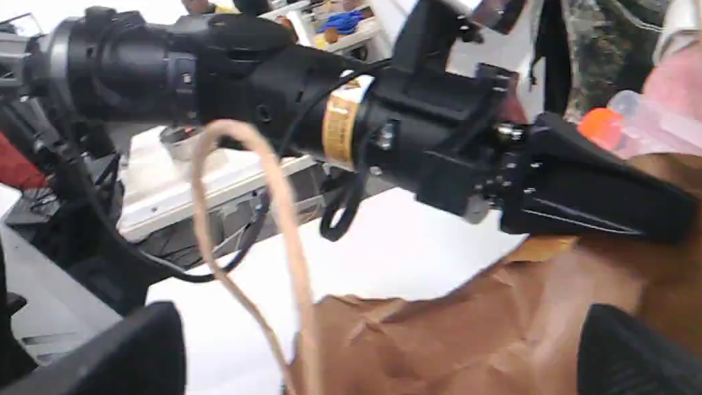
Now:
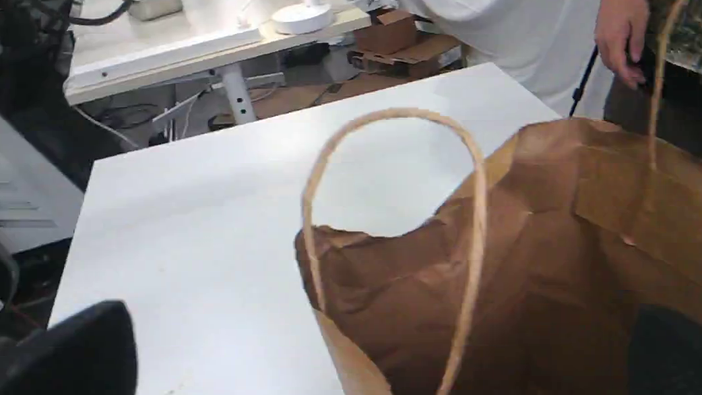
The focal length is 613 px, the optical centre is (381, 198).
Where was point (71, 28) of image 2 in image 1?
[120, 177]
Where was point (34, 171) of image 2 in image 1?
[93, 319]
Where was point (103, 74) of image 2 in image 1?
[153, 209]
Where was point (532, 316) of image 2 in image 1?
hidden
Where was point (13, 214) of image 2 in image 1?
hidden
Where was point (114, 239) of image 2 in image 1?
hidden
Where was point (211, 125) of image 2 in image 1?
hidden
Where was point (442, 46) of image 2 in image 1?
hidden
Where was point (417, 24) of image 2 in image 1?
hidden
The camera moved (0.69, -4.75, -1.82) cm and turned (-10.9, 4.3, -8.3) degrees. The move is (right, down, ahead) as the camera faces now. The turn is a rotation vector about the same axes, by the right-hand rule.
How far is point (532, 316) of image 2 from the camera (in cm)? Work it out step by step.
Same point in image 1: hidden, so can't triangulate
Estimated depth ≈ 41.8 cm
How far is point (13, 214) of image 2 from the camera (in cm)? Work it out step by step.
Same point in image 1: hidden, so can't triangulate
Estimated depth ≈ 191.5 cm
